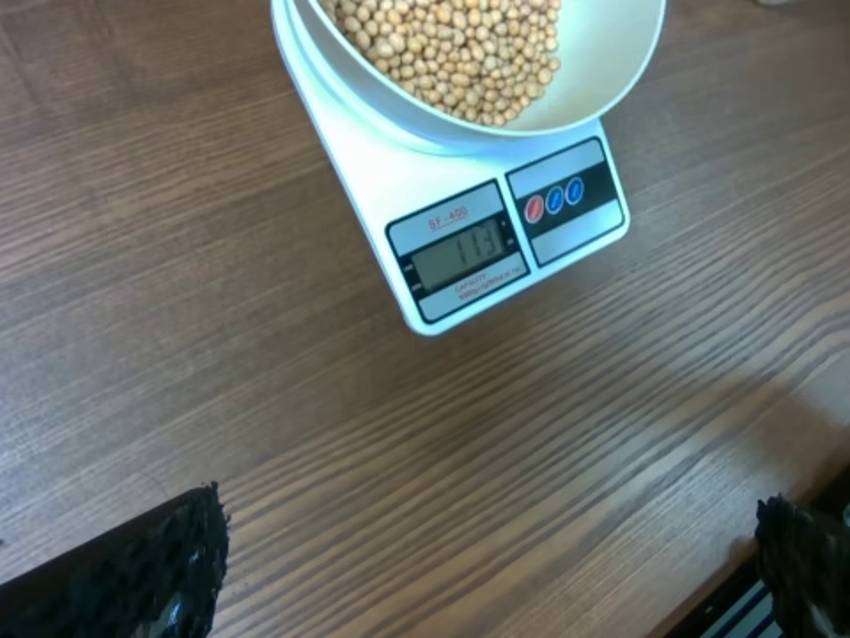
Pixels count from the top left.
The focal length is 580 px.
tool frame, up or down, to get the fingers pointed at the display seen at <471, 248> Down.
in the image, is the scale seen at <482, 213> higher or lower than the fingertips Higher.
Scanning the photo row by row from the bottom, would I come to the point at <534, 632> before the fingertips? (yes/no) Yes.
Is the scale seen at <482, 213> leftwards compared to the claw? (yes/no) Yes.
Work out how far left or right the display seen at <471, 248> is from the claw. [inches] 0.7 in left.
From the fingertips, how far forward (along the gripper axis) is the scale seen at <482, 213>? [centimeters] 22.4 cm.
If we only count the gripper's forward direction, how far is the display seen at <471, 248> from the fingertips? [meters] 0.216 m.
